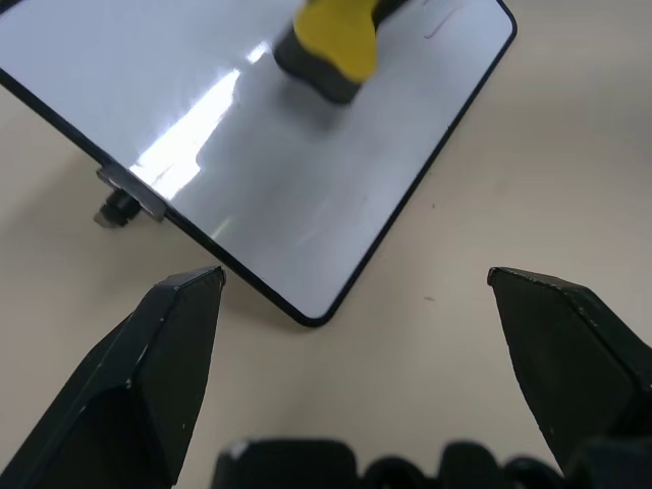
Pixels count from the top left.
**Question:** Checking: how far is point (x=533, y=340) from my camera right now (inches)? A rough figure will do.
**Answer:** 3 in

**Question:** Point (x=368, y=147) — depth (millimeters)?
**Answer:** 222 mm

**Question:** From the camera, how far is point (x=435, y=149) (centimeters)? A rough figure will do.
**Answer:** 24 cm

